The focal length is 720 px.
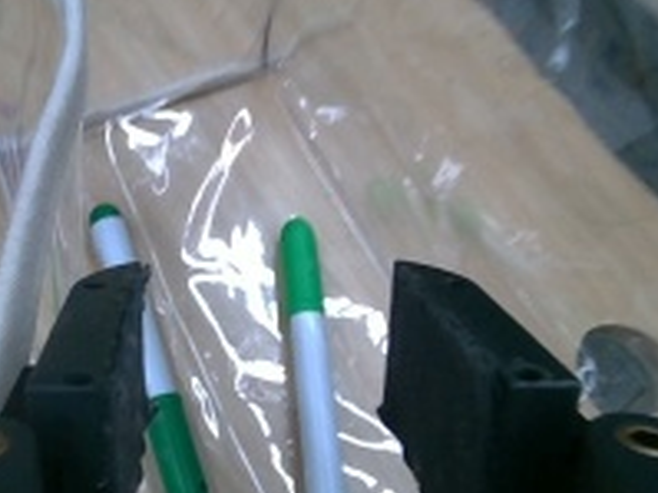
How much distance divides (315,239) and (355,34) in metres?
0.14

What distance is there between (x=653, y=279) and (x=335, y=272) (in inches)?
6.18

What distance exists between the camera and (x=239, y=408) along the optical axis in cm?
28.8

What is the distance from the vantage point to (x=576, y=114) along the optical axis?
413 millimetres

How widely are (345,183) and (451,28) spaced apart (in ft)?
0.42

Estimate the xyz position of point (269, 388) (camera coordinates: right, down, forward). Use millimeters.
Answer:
(-25, 59, 295)

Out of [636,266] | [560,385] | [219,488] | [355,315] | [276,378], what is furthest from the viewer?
[636,266]

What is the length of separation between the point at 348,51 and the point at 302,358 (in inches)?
7.15

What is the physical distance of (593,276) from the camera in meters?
0.36

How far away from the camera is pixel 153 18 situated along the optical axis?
1.216ft

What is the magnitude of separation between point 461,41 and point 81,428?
385 mm

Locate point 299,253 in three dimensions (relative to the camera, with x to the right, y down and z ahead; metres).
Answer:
(-0.014, 0.003, 0.311)

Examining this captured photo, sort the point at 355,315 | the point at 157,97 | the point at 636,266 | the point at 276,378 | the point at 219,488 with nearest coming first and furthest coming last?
the point at 219,488, the point at 276,378, the point at 355,315, the point at 157,97, the point at 636,266

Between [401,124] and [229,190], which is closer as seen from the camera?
[229,190]

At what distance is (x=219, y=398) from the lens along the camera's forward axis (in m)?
0.29

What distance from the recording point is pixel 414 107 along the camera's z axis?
38.6cm

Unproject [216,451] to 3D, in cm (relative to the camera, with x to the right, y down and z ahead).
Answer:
(-4.4, 8.1, 27.7)

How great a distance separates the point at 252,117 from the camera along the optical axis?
1.169ft

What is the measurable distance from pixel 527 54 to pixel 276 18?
0.521 feet

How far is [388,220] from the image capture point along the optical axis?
350 mm

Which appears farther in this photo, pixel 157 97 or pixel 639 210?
pixel 639 210

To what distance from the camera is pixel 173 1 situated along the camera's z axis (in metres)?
0.38

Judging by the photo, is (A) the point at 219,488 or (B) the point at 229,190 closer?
(A) the point at 219,488
